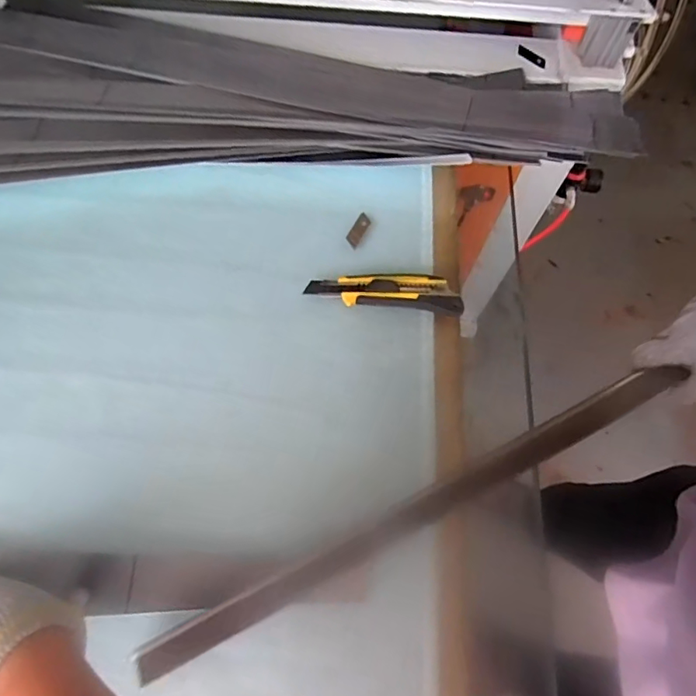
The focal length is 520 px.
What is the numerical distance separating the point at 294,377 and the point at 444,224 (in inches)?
10.11

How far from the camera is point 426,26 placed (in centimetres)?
70.9

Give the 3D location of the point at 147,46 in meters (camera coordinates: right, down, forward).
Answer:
(-0.257, -0.387, 0.664)

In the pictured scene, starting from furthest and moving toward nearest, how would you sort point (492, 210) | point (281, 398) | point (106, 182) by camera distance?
point (492, 210) > point (106, 182) > point (281, 398)

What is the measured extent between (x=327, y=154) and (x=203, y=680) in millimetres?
538

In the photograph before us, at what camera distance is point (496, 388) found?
1.357 metres

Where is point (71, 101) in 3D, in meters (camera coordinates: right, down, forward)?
(-0.336, -0.300, 0.630)

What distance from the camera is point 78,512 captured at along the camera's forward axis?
46.8cm

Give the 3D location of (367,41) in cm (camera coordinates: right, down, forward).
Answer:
(2.8, -43.2, 73.0)

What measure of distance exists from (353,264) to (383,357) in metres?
0.111

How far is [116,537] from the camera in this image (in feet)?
1.507

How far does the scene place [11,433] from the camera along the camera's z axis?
502 millimetres

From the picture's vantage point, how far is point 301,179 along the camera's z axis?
61.1cm

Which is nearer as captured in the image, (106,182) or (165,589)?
(165,589)

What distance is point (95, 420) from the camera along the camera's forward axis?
0.509 meters

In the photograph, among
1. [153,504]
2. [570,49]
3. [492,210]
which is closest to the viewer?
[153,504]

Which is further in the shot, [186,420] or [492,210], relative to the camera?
[492,210]

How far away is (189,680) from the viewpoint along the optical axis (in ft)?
1.372

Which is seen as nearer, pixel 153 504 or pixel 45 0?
pixel 153 504

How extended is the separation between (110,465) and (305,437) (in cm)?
18.5

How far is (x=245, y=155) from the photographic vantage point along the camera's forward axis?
60.9 centimetres

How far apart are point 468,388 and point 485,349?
0.364 feet

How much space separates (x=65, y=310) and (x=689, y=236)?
1769 millimetres
